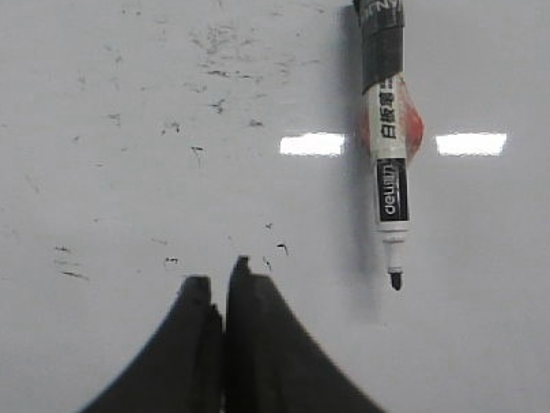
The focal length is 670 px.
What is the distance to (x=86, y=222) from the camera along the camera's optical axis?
321mm

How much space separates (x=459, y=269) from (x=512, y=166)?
0.183 feet

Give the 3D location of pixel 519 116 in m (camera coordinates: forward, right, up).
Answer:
(0.333, 0.118, 0.044)

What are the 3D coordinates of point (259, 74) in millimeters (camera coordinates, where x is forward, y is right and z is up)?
(325, -8, 65)

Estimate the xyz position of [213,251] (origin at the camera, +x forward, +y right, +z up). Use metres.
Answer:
(0.324, -0.030, -0.022)

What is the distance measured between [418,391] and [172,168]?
0.527ft

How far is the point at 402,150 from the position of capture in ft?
1.00

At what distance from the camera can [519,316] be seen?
33.5cm

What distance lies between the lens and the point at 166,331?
10.2 centimetres

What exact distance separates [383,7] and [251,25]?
2.54 inches

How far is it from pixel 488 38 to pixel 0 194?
0.25 metres

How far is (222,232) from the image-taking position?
12.77 inches

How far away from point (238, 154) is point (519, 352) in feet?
0.54

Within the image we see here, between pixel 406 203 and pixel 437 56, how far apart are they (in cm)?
8.0

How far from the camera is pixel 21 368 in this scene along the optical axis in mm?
322

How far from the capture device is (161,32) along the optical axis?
1.055 ft

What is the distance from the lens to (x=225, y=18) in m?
0.32

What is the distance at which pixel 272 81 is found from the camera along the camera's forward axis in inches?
12.79
